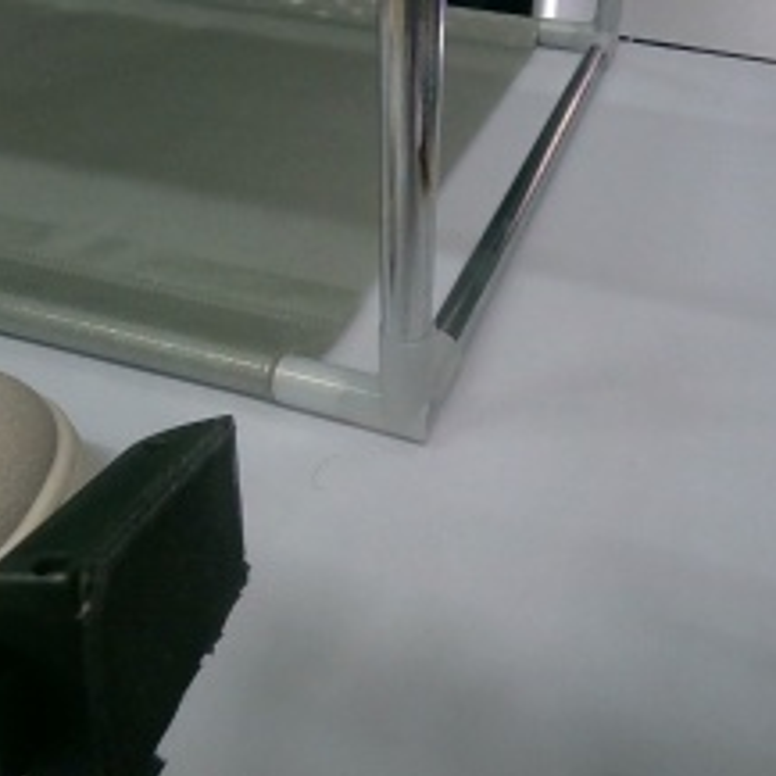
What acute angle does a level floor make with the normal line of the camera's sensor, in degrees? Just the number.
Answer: 41
